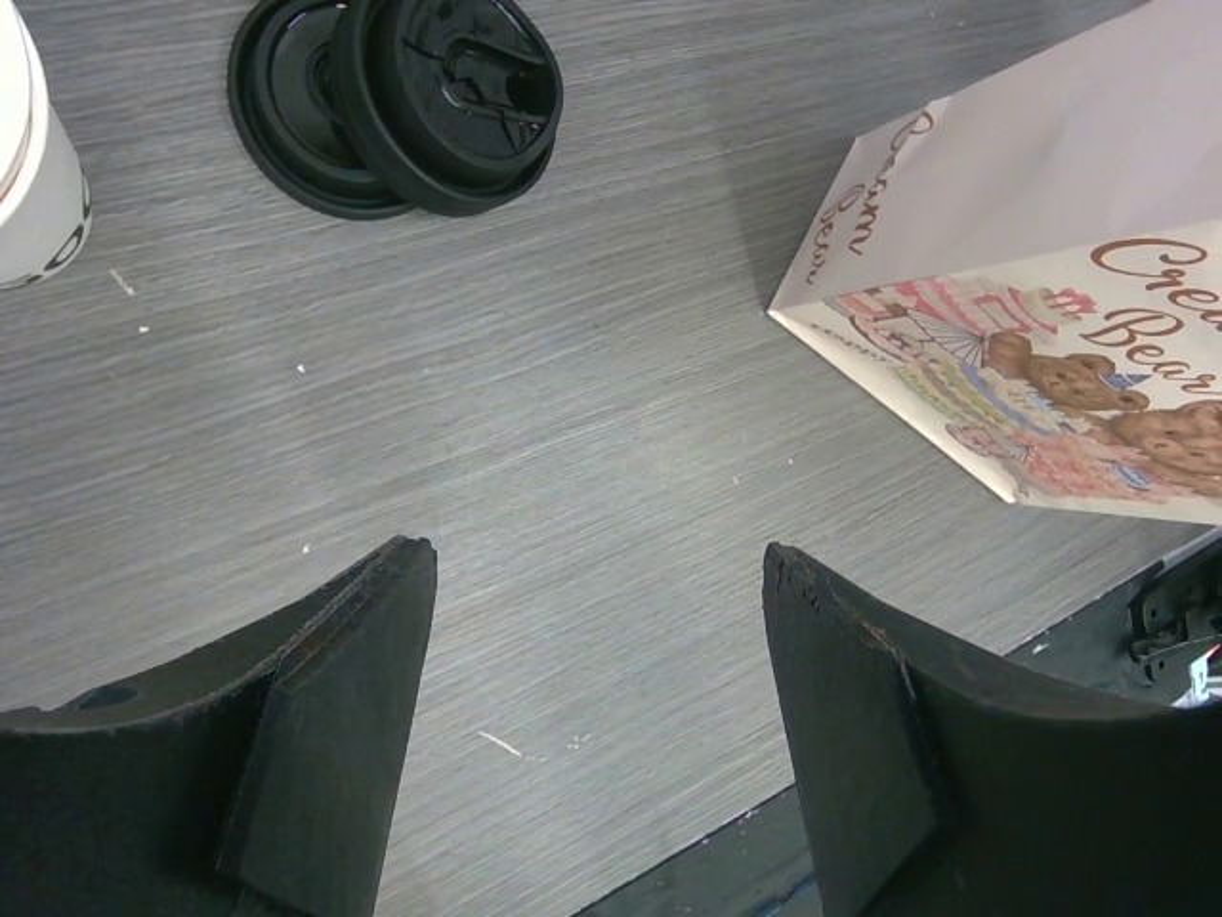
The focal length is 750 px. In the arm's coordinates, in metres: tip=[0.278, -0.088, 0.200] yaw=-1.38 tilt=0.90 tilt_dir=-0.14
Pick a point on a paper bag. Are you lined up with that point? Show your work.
Paper bag: at (1007, 268)
Spot straight below the gripper: (435, 486)
Offset right in the picture ≈ 0.169 m
Offset up in the picture ≈ 0.080 m
Picture right, in the arm's axes = (cos(yaw), sin(yaw)) = (cos(-1.38), sin(-1.38)) = (0.190, -0.982)
Picture up, in the arm's axes = (-sin(yaw), cos(yaw)) = (0.982, 0.190)
Move = offset right * picture right + offset up * picture up = 0.169 * (0.190, -0.982) + 0.080 * (0.982, 0.190) = (0.111, -0.151) m
Target = tip + move = (0.278, -0.088) + (0.111, -0.151) = (0.389, -0.239) m
Length of the move = sqrt(0.111^2 + (-0.151)^2) = 0.187 m
Lined up (within 0.02 m)? 0.187 >= 0.02, so no
